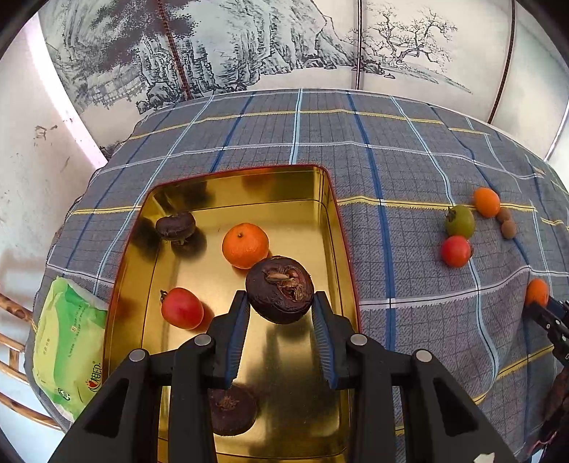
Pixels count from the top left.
**Question:** Could you tell me how far apart the red tomato-like fruit at <181, 308> and the green round fruit at <459, 220> really are? (Unit: mm) Roughly is fine. Number only.
**Answer:** 261

**Question:** How far back from the lens is the green round fruit at <459, 220>? (Unit: mm) Roughly is fine. Number only.
**Answer:** 171

**Question:** Roughly how far is the grey-blue plaid tablecloth at <410, 168> from the red round fruit at <455, 251> in the actual scene? (Unit: mm) Roughly is fine. Number only.
**Answer:** 140

**Question:** Find the depth of the red round fruit at <455, 251>. (Unit: mm) Roughly is fine. Number only.
**Answer:** 159

**Question:** How far away from the viewer does the wrinkled dark-brown fruit at <175, 226> sit? (Unit: mm) Roughly is fine. Number only.
**Answer:** 188

**Question:** If you measured from the camera, would the grey-blue plaid tablecloth at <410, 168> or the red tomato-like fruit at <181, 308> be closer?
**Answer:** red tomato-like fruit

